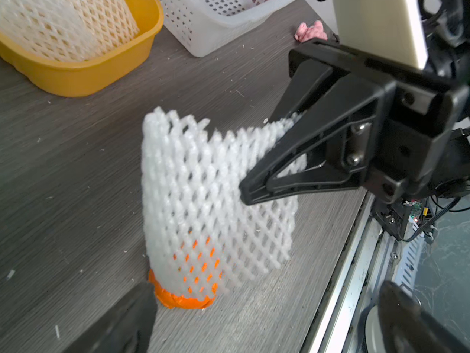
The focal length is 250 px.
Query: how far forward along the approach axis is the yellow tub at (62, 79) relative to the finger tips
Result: Around 18.0 cm to go.
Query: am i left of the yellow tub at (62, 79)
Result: no
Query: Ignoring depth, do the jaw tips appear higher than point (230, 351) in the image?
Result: Yes.
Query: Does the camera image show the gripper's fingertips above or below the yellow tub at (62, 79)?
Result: In the camera image, the gripper's fingertips are below the yellow tub at (62, 79).
